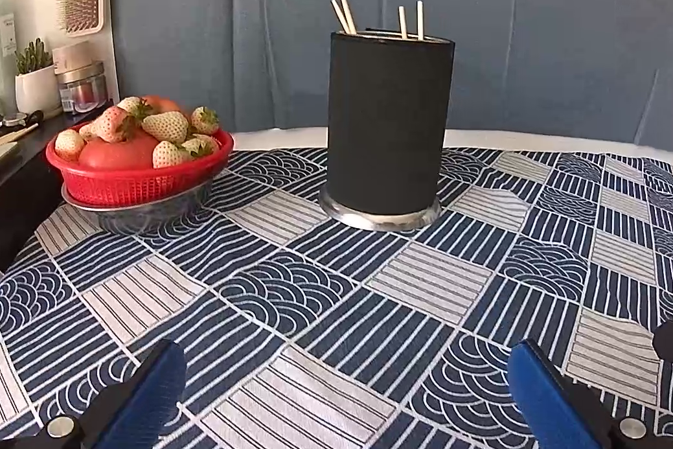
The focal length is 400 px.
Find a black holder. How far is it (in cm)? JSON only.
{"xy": [389, 127], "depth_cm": 30.4}
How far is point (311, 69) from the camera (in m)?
0.513
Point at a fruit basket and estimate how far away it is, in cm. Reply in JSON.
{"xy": [139, 179], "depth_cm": 26.5}
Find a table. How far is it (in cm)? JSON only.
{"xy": [319, 327], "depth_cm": 24.1}
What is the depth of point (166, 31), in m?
0.456
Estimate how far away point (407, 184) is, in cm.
33.1
